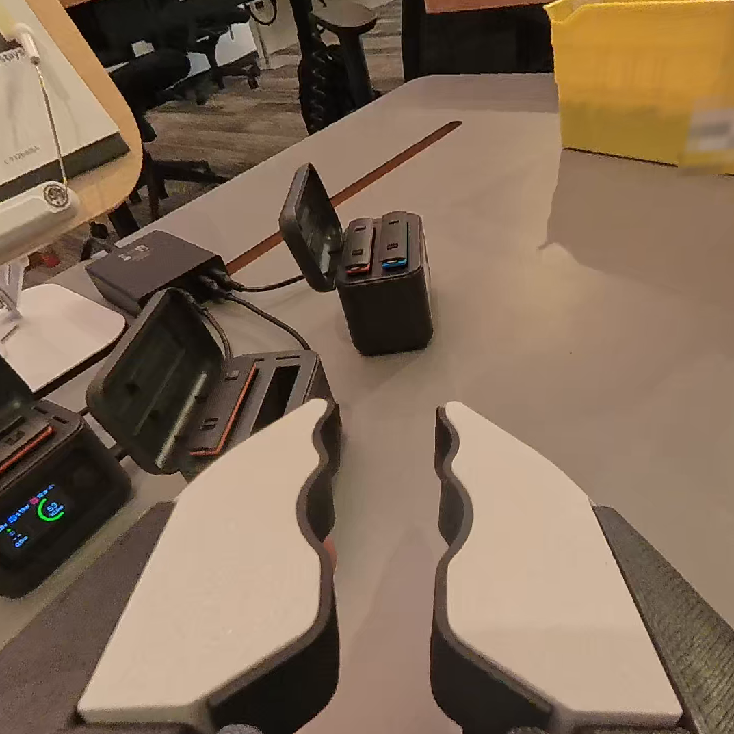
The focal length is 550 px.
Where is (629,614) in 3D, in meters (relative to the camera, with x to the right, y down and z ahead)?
(0.036, 0.034, 0.069)

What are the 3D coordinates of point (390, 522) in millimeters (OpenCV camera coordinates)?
(11, 70, 231)

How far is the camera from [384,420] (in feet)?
0.932

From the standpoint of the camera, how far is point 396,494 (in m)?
0.243

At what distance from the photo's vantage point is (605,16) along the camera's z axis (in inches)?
16.45

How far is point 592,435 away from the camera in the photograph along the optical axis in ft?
0.804

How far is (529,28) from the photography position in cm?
82.0

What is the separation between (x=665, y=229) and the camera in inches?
14.56

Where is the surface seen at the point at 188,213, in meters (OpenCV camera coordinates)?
(-0.174, -0.143, 0.584)

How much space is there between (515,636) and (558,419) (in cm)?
20.5

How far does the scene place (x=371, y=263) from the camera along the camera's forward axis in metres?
0.310

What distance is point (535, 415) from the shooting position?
263 mm

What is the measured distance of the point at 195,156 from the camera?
10.962 feet

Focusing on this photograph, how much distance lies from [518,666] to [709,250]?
0.353m
